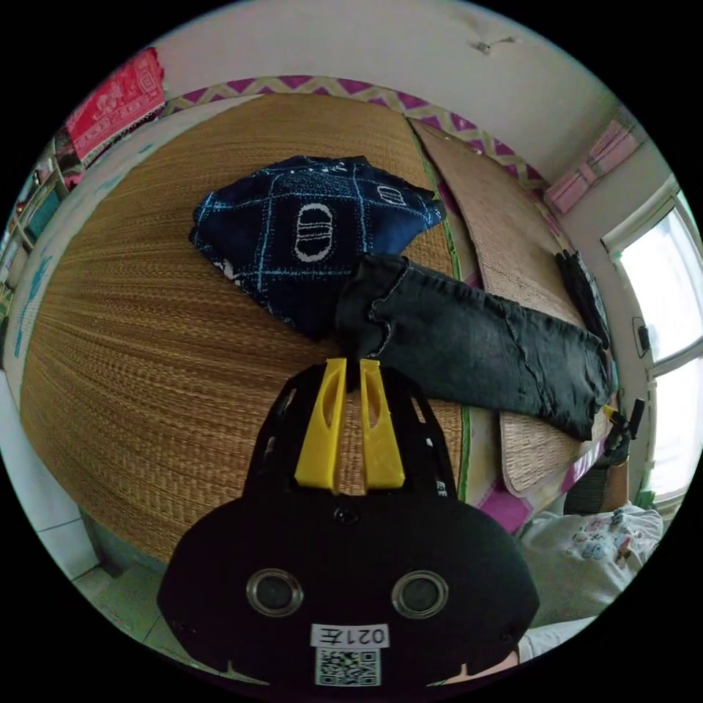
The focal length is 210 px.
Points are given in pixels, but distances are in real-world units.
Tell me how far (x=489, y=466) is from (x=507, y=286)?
38.1 cm

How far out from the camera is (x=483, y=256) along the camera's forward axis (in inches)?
14.87

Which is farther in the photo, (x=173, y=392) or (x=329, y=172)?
(x=329, y=172)

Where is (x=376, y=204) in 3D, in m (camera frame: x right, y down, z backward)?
(0.029, -0.210, -0.239)

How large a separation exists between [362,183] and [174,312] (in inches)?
13.86

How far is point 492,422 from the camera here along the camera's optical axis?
0.958 feet

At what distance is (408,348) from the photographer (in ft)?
0.851

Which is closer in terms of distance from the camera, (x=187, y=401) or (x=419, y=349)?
(x=187, y=401)

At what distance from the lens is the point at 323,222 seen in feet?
0.732

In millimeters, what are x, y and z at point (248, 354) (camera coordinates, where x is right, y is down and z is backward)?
(-117, -4, -209)

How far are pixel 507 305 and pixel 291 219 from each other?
39.3 centimetres

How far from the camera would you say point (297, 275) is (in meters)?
0.217

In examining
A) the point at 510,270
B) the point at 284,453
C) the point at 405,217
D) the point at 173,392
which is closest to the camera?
the point at 284,453

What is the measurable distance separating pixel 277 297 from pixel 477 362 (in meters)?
0.285

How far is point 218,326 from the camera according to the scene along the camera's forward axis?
0.208m

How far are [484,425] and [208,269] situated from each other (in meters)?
0.470

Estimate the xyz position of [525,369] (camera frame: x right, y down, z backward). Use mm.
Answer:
(318, 22, -310)

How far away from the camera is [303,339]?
22.8cm

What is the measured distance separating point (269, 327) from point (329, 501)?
20.8 centimetres

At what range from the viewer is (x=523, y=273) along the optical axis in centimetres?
43.2

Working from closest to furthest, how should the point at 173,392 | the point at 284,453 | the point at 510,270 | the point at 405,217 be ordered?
1. the point at 284,453
2. the point at 173,392
3. the point at 405,217
4. the point at 510,270

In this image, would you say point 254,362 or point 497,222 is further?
point 497,222

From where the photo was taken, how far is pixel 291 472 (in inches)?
2.44
